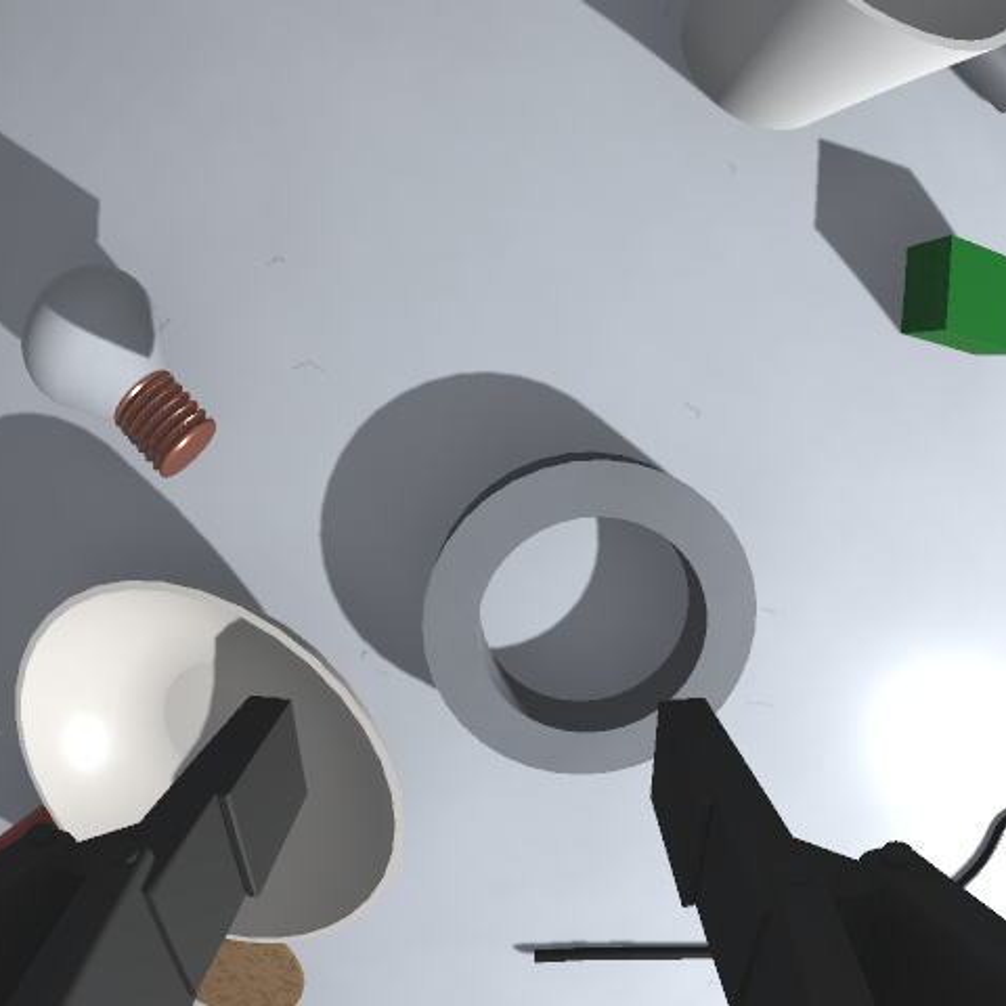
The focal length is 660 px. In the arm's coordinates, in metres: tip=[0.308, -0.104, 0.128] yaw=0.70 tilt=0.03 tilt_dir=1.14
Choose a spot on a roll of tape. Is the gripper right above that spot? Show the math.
Roll of tape: pixel (629, 711)
Where the gripper would land: (486, 589)
Offset right in the picture ~ 0.050 m
Offset up in the picture ~ -0.043 m
Picture right, in the arm's axes = (cos(yaw), sin(yaw)) = (cos(0.70), sin(0.70)) = (0.765, 0.644)
Picture up, in the arm's axes = (-sin(yaw), cos(yaw)) = (-0.644, 0.765)
Move = offset right * picture right + offset up * picture up = 0.050 * (0.765, 0.644) + (-0.043) * (-0.644, 0.765) = (0.066, -0.001) m
Goal = tip + move = (0.308, -0.104) + (0.066, -0.001) = (0.374, -0.105) m
Length of the move = sqrt(0.066**2 + (-0.001)**2) = 0.066 m
Lined up (within 0.02 m)? 0.066 >= 0.02, so no
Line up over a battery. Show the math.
Battery: pixel (1004, 74)
Where the gripper would land: (486, 589)
Offset right in the picture ~ 0.207 m
Offset up in the picture ~ 0.206 m
Picture right, in the arm's axes = (cos(yaw), sin(yaw)) = (cos(0.70), sin(0.70)) = (0.765, 0.644)
Picture up, in the arm's axes = (-sin(yaw), cos(yaw)) = (-0.644, 0.765)
Move = offset right * picture right + offset up * picture up = 0.207 * (0.765, 0.644) + 0.206 * (-0.644, 0.765) = (0.026, 0.291) m
Goal = tip + move = (0.308, -0.104) + (0.026, 0.291) = (0.334, 0.187) m
Length of the move = sqrt(0.026**2 + 0.291**2) = 0.292 m
Lined up already (within 0.02 m)? 0.292 >= 0.02, so no
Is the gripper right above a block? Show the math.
Block: pixel (965, 296)
Where the gripper would land: (486, 589)
Offset right in the picture ~ 0.168 m
Offset up in the picture ~ 0.107 m
Picture right, in the arm's axes = (cos(yaw), sin(yaw)) = (cos(0.70), sin(0.70)) = (0.765, 0.644)
Picture up, in the arm's axes = (-sin(yaw), cos(yaw)) = (-0.644, 0.765)
Move = offset right * picture right + offset up * picture up = 0.168 * (0.765, 0.644) + 0.107 * (-0.644, 0.765) = (0.060, 0.190) m
Goal = tip + move = (0.308, -0.104) + (0.060, 0.190) = (0.368, 0.086) m
Length of the move = sqrt(0.060**2 + 0.190**2) = 0.199 m
Lined up (within 0.02 m)? 0.199 >= 0.02, so no
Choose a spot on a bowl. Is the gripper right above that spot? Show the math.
Bowl: pixel (158, 705)
Where the gripper would land: (486, 589)
Offset right in the picture ~ -0.136 m
Offset up in the picture ~ -0.050 m
Picture right, in the arm's axes = (cos(yaw), sin(yaw)) = (cos(0.70), sin(0.70)) = (0.765, 0.644)
Picture up, in the arm's axes = (-sin(yaw), cos(yaw)) = (-0.644, 0.765)
Move = offset right * picture right + offset up * picture up = -0.136 * (0.765, 0.644) + (-0.050) * (-0.644, 0.765) = (-0.072, -0.126) m
Goal = tip + move = (0.308, -0.104) + (-0.072, -0.126) = (0.236, -0.230) m
Length of the move = sqrt((-0.072)**2 + (-0.126)**2) = 0.145 m
Lined up (within 0.02 m)? 0.145 >= 0.02, so no
